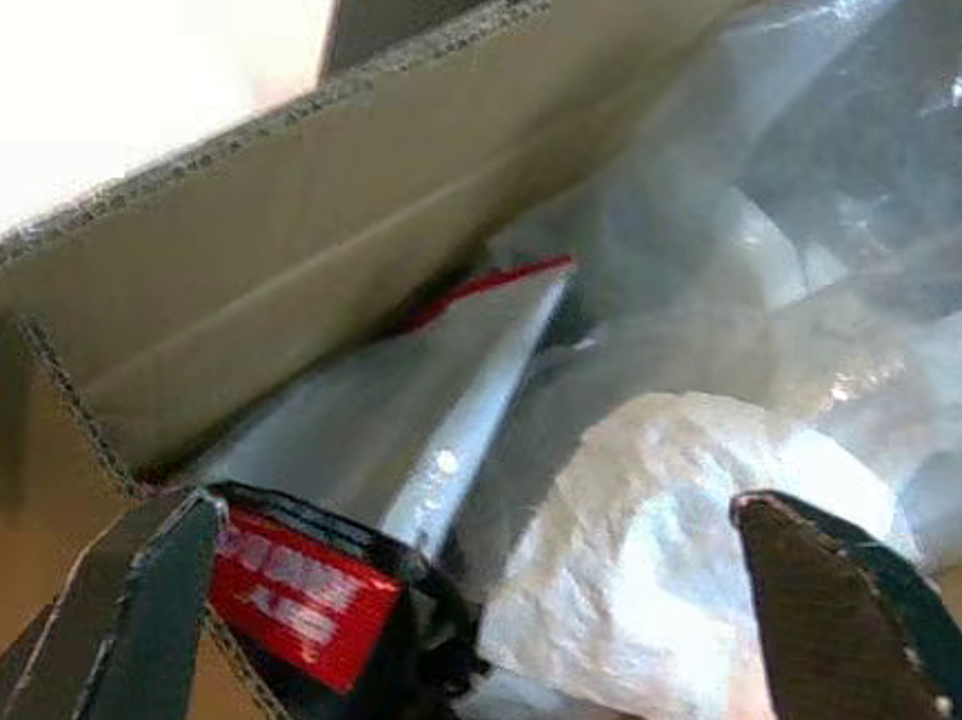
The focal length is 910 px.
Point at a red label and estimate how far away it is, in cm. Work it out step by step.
Pixel: (303, 598)
Opposite edges: (267, 648), (319, 543)
Span in pixels = √((319 − 267)² + (648 − 543)²) = 117 px
Real span ≈ 3.5 cm
Depth = focal length × real span ÷ span in pixels = 910 × 3.5 ÷ 117 = 27.2 cm
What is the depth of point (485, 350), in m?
0.299
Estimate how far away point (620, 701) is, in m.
0.241
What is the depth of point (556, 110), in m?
0.289
